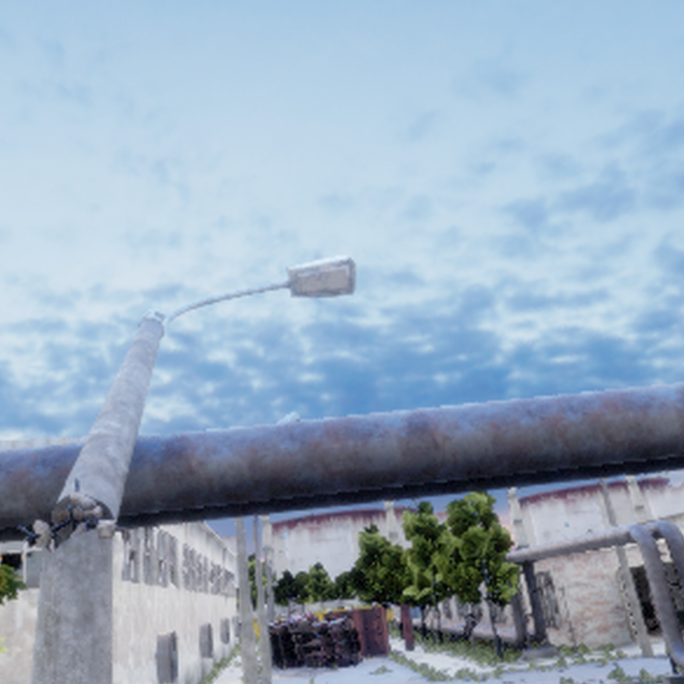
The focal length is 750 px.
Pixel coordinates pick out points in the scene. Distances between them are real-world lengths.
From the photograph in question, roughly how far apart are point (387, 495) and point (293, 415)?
2058 cm

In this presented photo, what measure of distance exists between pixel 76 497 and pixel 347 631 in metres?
49.5

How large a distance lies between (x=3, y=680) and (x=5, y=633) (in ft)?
4.51

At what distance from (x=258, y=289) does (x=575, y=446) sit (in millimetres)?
4479

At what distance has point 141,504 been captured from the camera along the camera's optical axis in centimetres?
569

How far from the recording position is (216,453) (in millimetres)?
5713

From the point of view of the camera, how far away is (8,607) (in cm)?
2529

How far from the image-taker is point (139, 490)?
562cm

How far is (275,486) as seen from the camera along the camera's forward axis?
5767mm

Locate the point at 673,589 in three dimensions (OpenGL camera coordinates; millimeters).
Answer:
(20830, -15582, -50817)

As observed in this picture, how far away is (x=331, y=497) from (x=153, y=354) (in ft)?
6.93

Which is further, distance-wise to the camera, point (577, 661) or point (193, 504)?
point (577, 661)

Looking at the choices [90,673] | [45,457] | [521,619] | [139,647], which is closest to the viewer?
[90,673]

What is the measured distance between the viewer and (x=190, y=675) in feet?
144

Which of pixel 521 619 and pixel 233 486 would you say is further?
pixel 521 619

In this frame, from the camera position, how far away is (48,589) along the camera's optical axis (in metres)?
4.12

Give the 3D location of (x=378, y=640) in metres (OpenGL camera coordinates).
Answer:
(2.26, -21.06, -55.58)

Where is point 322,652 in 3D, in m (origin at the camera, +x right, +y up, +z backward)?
(-1.64, -20.82, -52.67)

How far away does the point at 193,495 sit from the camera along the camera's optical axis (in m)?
5.70

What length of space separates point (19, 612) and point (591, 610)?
31.9 meters

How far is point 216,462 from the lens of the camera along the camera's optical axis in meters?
5.69

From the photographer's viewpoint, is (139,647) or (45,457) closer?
(45,457)

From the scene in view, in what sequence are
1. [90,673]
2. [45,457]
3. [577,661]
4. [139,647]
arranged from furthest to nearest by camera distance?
[577,661] → [139,647] → [45,457] → [90,673]
